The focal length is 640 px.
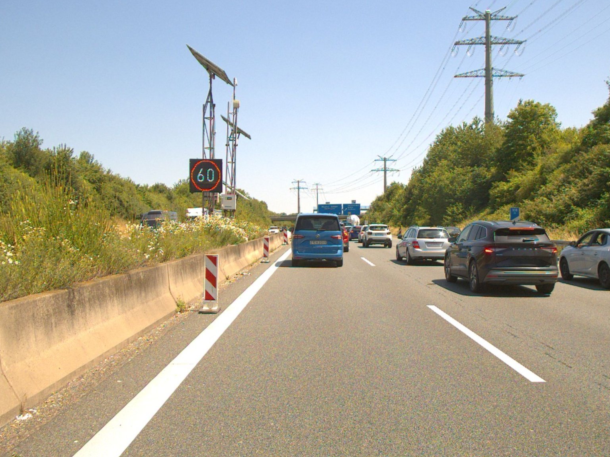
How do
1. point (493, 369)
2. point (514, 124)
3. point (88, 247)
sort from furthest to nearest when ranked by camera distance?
point (514, 124)
point (88, 247)
point (493, 369)

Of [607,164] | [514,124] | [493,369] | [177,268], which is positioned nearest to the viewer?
[493,369]

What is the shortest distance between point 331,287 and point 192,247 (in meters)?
3.41

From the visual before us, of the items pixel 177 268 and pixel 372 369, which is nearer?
pixel 372 369

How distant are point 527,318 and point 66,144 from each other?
71.4 meters

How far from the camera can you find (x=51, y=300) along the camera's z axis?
245 inches

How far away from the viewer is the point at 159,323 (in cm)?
955

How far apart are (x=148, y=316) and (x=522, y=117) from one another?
66.5 metres

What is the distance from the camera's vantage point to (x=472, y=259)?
15021 millimetres

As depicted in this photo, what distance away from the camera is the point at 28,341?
569cm

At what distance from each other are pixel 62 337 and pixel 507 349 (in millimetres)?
5114

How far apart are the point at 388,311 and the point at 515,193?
177ft

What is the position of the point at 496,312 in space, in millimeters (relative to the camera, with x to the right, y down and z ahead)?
(3395, 1413, 11304)

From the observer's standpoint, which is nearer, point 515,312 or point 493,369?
point 493,369

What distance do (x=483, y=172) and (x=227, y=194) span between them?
53527 mm

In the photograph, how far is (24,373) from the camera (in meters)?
5.42

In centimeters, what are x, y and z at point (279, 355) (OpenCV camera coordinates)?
(-30, 141, 750)

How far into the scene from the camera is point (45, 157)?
6754cm

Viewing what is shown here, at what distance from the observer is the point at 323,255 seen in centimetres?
2275

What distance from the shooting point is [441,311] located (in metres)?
11.3

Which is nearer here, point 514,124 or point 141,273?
point 141,273

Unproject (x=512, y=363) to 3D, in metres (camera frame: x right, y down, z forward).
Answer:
(2.28, 1.41, 7.01)

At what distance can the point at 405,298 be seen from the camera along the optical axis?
43.5 ft
